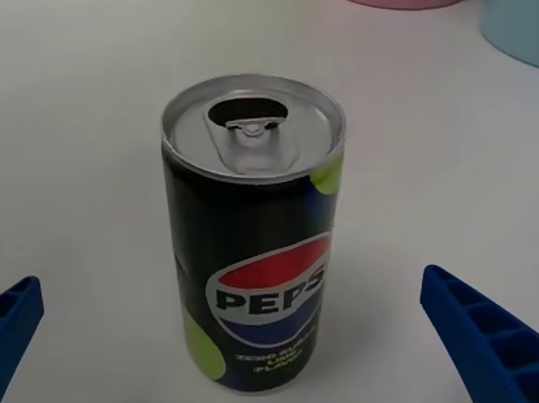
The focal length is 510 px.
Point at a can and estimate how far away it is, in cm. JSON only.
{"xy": [255, 229], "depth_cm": 13.4}
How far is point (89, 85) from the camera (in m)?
0.366
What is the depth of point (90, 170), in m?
0.287
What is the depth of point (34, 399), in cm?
18.3
